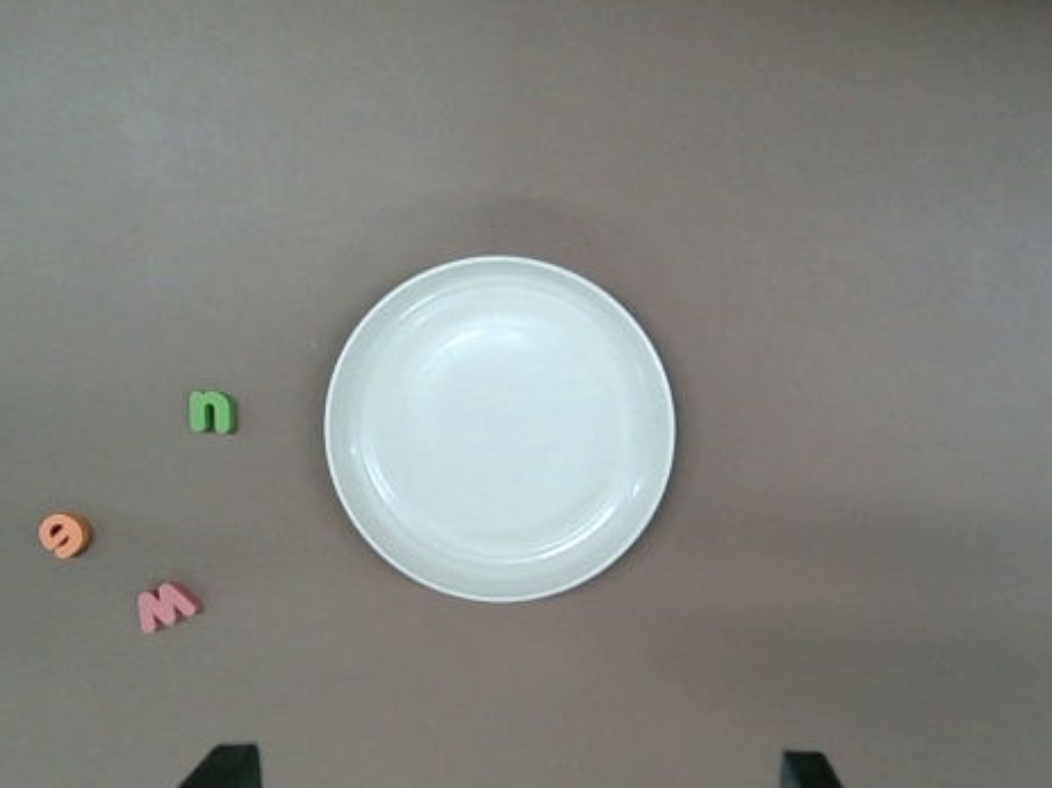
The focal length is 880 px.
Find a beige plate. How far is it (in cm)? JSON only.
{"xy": [499, 427], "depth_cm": 51.8}
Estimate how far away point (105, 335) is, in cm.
51.3
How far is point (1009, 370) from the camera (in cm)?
52.3
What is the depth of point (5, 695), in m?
0.547
